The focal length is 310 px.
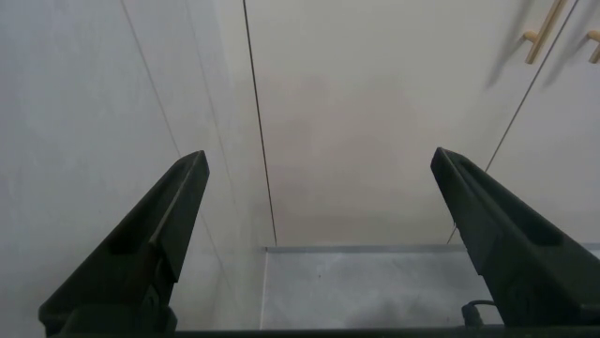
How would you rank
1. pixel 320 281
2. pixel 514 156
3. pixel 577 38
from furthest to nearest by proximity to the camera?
1. pixel 320 281
2. pixel 514 156
3. pixel 577 38

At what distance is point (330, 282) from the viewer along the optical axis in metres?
0.743

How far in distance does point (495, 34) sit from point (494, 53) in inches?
1.10

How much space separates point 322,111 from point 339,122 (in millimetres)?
35

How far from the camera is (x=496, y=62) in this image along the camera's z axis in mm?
410

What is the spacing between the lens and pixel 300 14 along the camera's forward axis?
0.375 meters

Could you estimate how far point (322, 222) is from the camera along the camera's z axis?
0.691 m

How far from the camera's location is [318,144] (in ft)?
1.733

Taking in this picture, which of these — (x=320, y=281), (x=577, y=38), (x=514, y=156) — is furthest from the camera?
(x=320, y=281)

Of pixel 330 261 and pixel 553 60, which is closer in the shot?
pixel 553 60

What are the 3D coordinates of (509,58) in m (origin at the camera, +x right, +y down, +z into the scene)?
(0.280, -0.154, 0.405)

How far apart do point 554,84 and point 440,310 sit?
20.38 inches

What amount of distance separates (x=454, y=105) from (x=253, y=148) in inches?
12.94

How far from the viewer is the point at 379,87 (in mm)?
443

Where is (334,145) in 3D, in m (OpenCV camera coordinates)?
(0.059, -0.049, 0.525)

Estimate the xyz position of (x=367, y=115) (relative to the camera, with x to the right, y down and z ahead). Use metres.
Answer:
(0.106, -0.091, 0.477)

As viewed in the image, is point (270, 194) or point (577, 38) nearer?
point (577, 38)

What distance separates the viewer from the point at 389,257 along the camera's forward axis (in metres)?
0.793

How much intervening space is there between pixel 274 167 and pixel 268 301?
13.01 inches

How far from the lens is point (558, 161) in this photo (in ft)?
1.697

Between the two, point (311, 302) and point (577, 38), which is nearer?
point (577, 38)

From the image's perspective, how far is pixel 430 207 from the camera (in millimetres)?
634

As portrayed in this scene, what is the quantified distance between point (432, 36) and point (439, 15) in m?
0.025
